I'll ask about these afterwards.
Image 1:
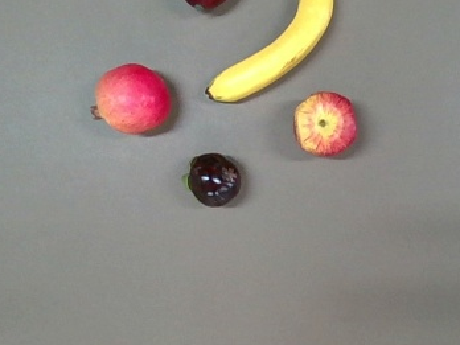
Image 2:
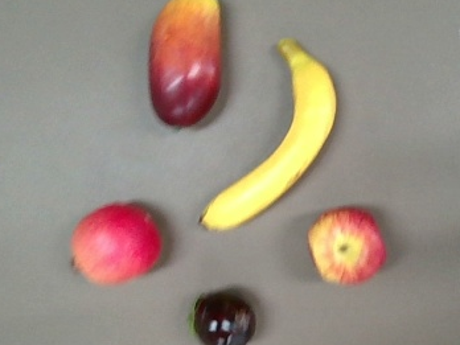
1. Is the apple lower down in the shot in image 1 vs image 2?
no
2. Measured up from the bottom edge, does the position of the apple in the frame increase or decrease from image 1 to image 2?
decrease
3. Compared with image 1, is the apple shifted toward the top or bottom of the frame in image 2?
bottom
